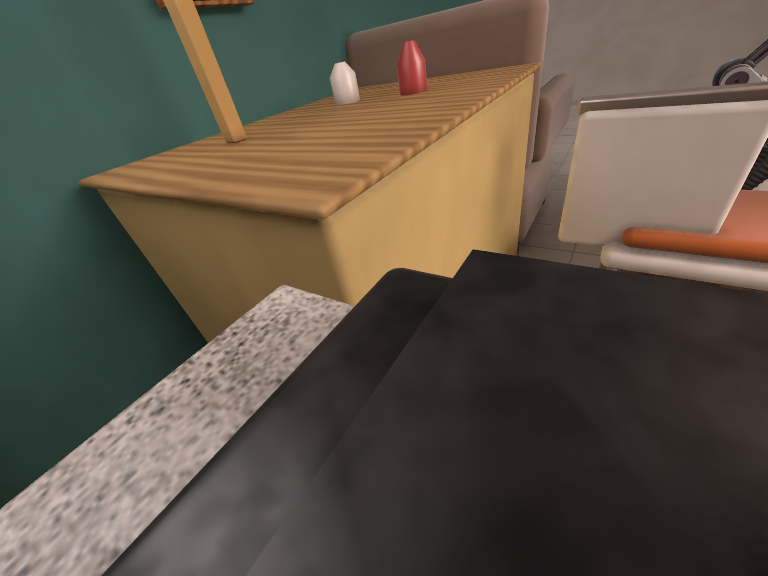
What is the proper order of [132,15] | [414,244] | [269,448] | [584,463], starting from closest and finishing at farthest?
[584,463]
[269,448]
[414,244]
[132,15]

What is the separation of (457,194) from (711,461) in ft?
2.728

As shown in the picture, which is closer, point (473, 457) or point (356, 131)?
point (473, 457)

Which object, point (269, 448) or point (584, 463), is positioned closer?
point (584, 463)

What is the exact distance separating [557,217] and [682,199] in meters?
1.359

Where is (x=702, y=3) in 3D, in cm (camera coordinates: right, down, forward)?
(347.8, -310.6, 347.3)

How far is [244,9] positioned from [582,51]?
479.5cm

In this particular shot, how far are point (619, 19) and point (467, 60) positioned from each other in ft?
13.637

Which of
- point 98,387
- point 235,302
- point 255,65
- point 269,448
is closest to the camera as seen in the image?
point 269,448

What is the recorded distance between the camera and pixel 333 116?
1027 mm

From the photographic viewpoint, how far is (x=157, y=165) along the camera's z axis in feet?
2.825

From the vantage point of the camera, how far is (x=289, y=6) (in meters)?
1.368

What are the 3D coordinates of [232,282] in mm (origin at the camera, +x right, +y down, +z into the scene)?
(-365, -13, 767)

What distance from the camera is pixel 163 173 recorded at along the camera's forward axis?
0.762m

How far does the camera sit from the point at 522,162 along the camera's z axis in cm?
139.8

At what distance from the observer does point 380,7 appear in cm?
183.2

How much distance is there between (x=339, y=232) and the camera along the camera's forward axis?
0.484m

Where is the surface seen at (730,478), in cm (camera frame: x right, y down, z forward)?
(8.0, 4.4, 7.4)

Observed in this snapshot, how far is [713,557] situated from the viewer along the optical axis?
0.064 metres

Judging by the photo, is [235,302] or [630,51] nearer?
[235,302]

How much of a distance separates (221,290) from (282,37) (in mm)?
1209

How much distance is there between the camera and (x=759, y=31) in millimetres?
3386

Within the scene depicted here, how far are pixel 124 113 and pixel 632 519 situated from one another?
1.392 meters
